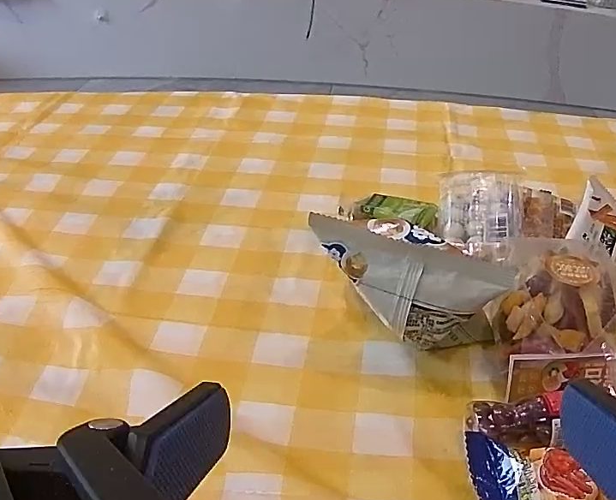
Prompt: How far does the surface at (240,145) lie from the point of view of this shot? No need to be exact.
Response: 23 inches

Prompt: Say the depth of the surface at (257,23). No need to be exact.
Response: 69 inches

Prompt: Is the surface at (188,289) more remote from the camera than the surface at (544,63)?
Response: No

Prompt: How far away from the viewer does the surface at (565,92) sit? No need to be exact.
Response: 68 inches

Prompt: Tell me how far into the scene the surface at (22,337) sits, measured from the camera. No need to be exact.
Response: 15 inches

